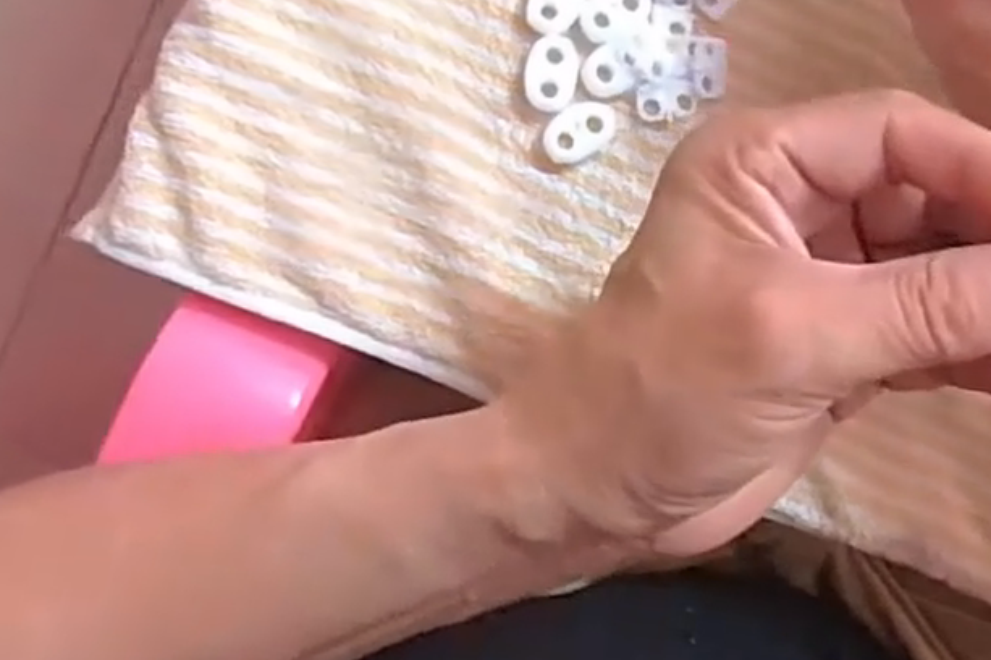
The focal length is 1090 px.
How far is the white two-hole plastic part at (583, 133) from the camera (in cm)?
32.8
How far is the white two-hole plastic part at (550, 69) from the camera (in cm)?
32.4
